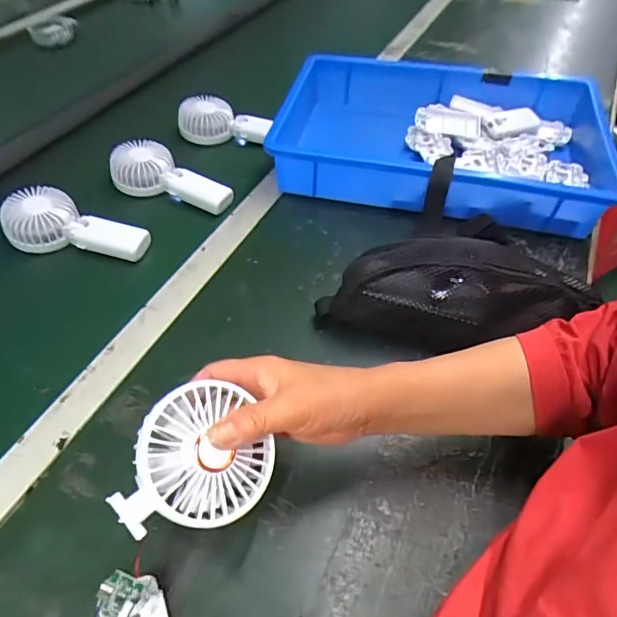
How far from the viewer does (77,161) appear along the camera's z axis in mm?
1004

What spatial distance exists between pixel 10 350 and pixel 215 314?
1.284 feet

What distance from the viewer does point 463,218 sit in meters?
0.618

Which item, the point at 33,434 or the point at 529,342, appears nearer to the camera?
the point at 529,342

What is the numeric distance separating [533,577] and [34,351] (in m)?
0.699

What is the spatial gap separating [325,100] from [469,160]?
0.348m

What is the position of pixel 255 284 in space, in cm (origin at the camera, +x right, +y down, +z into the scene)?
(-6.2, -2.9, 55.8)

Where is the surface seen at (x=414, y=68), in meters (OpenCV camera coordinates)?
(0.170, -0.387, 0.769)

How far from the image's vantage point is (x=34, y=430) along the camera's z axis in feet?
1.406

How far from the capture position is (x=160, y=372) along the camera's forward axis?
0.473 metres

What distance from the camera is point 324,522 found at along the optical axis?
387 mm

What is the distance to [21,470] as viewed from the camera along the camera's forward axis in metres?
0.408

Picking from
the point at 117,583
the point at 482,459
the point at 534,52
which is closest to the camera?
the point at 117,583

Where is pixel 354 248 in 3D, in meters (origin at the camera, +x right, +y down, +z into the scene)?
(0.057, -0.074, 0.591)

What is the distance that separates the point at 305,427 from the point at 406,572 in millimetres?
154

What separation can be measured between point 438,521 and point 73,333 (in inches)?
22.36

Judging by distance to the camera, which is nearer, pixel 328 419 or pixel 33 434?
pixel 328 419

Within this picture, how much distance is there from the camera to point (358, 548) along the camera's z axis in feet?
1.228

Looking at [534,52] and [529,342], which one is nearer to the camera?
[529,342]

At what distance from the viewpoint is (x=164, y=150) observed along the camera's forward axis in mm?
704

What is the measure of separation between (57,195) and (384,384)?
1.721 ft

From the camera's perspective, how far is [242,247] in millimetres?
584

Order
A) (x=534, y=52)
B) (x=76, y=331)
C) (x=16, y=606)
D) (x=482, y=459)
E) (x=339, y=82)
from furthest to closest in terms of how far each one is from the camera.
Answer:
(x=534, y=52) > (x=339, y=82) > (x=76, y=331) > (x=482, y=459) > (x=16, y=606)
